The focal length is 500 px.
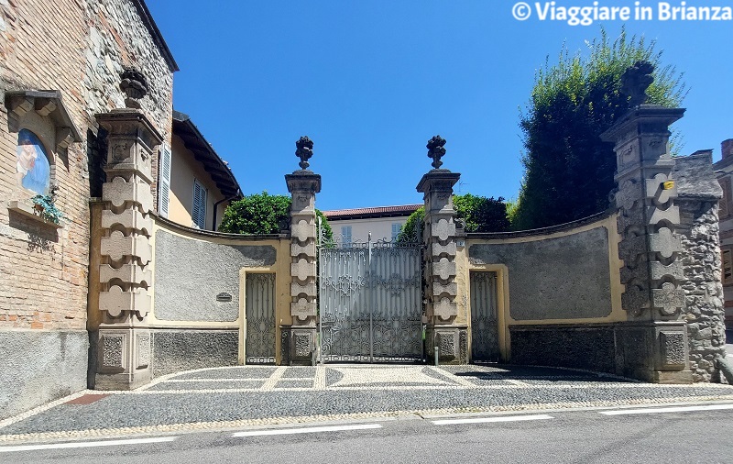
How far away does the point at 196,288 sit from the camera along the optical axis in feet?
34.2

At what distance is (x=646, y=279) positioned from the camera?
8594 mm

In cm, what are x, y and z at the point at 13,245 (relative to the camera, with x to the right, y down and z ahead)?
(-448, 17, 634)

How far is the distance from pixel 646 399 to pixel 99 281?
8457mm

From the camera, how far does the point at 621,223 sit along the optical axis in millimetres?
9242

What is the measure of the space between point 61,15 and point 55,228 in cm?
335

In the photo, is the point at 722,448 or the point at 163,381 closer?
the point at 722,448

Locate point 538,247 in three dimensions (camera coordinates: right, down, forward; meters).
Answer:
(3.80, 0.33, 11.08)

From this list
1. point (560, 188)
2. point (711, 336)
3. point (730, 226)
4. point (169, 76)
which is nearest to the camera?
point (711, 336)

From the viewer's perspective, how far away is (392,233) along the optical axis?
34500 millimetres

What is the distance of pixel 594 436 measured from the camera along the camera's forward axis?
5000 millimetres

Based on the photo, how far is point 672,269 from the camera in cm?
852

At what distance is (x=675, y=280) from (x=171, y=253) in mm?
9170

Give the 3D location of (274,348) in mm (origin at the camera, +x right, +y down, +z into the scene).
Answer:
(-2054, 2586, 11164)

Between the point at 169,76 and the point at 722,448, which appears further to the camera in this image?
the point at 169,76

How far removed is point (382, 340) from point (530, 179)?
8.87 metres

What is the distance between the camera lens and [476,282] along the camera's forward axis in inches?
459

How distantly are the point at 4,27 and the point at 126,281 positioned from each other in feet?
12.8

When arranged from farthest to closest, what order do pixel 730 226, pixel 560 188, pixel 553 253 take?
pixel 730 226, pixel 560 188, pixel 553 253

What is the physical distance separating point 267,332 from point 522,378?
554cm

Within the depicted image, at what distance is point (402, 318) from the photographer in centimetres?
1153

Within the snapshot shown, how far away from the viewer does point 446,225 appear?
11195 millimetres

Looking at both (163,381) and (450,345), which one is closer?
(163,381)
